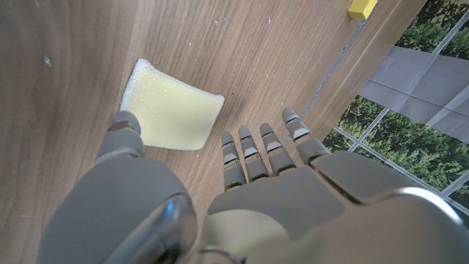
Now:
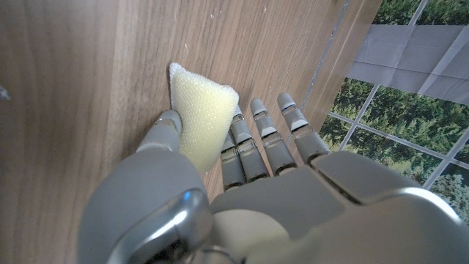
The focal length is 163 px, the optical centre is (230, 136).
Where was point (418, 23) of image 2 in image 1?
[441, 53]
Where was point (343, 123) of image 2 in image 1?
[346, 139]
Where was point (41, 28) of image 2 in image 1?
[78, 18]
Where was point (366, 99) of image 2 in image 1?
[373, 120]
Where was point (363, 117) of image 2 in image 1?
[367, 138]
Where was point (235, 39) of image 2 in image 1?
[237, 44]
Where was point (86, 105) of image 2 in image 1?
[103, 80]
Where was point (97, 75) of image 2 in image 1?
[114, 58]
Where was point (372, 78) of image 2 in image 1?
[383, 101]
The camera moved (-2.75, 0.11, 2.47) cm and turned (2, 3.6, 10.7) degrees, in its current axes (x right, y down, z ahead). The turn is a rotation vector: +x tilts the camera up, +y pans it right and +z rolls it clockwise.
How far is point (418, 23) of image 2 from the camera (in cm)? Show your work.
Same point in image 1: (441, 53)
Lens distortion: small, but non-square pixels can throw off triangulation
Depth by eye ~ 42.4 cm
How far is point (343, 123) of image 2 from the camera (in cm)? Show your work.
Same point in image 1: (346, 139)
Lens distortion: small
With the camera's turn undone = (346, 139) rotated by (-2, -3.6, -10.7) degrees = (330, 125)
Shift in x = 330 - 343 = -13 px
Pixels from centre = 330 - 230 = 100 px
Depth = (focal length * move right - pixels from centre * move ahead) / shift = (163 * (-2.75) - 100 * 2.47) / (-13) = (-448.25 - 247) / (-13) = -695.25 / (-13) = 53.5 cm
